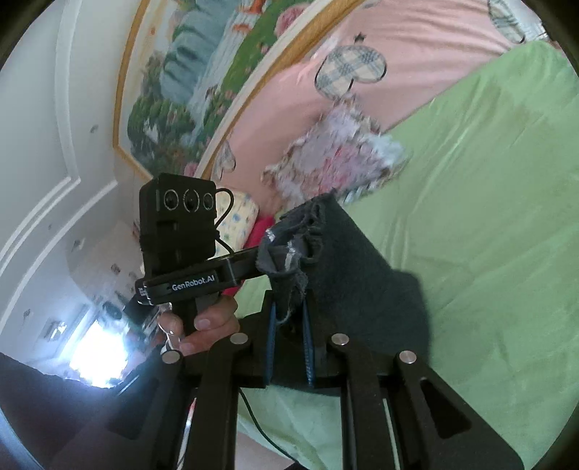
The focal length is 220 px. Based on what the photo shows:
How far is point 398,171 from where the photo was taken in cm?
44.1

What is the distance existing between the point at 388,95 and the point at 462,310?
0.545 meters

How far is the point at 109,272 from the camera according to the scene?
7.801 ft

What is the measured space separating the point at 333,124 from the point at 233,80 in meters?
0.597

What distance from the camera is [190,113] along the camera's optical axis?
99.5 centimetres

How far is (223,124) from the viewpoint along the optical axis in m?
0.979

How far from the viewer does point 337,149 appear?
0.531m

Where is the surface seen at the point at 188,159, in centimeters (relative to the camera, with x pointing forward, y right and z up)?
(125.0, -62.6, 50.1)

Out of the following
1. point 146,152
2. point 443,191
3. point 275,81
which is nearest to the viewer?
point 443,191

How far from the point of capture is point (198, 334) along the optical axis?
0.169 meters

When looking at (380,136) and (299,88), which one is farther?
(299,88)

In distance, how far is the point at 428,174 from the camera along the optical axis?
1.120 feet

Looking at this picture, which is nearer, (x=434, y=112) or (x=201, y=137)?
(x=434, y=112)

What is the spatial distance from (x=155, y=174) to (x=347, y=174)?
1.583 metres

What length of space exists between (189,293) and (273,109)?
25.77 inches

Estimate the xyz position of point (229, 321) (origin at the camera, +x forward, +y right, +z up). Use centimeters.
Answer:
(18.4, -5.1, -7.4)

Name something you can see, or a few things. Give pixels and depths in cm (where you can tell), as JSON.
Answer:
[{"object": "floral cushion", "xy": [337, 159], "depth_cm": 53.8}, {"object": "framed painting", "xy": [217, 72], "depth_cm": 77.3}, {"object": "bed", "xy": [489, 217]}]

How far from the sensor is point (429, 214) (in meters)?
0.285
